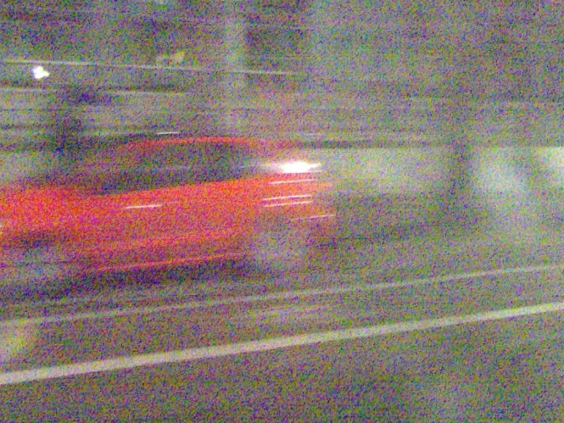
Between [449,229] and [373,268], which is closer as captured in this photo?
[373,268]

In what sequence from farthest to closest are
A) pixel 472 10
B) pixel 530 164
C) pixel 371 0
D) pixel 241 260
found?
pixel 371 0 > pixel 530 164 > pixel 472 10 > pixel 241 260

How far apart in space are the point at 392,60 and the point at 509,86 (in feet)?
15.7

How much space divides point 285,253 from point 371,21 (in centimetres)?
1564

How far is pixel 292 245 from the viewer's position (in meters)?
8.99

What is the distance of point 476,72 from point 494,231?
195cm

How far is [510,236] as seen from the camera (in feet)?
33.7

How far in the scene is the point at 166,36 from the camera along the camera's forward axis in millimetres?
29000

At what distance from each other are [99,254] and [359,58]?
1636cm

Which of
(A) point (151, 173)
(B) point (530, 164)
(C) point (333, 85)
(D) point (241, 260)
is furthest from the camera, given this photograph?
(C) point (333, 85)

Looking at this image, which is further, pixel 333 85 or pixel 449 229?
pixel 333 85

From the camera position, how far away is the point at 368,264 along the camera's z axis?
9294mm

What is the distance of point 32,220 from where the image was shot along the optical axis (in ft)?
25.0

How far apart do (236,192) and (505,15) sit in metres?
21.6

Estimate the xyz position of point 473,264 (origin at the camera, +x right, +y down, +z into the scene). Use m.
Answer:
(2.10, 0.56, 9.10)

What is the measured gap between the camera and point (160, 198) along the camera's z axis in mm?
8167

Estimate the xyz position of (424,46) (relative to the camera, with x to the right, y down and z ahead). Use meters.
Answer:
(4.60, -5.10, 26.22)

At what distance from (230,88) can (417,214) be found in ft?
35.7

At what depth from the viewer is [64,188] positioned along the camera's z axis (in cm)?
776

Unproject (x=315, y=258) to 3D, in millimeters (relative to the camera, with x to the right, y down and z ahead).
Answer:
(389, 495, 9523)

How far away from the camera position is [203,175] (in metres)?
8.37

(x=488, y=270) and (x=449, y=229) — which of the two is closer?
(x=488, y=270)

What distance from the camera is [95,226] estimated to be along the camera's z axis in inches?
311
